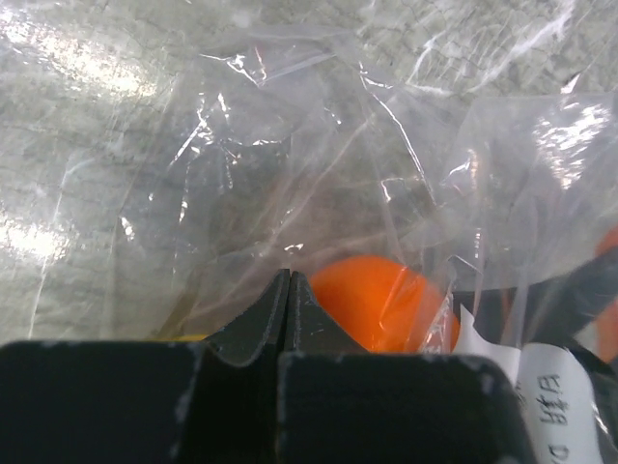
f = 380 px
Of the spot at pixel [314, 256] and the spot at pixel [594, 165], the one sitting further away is the spot at pixel [594, 165].
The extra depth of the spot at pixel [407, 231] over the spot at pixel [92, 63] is 76 mm.
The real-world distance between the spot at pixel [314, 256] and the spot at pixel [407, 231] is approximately 57 mm.
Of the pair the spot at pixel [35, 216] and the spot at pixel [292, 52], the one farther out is the spot at pixel [292, 52].
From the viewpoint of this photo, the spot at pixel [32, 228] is 133 mm away.
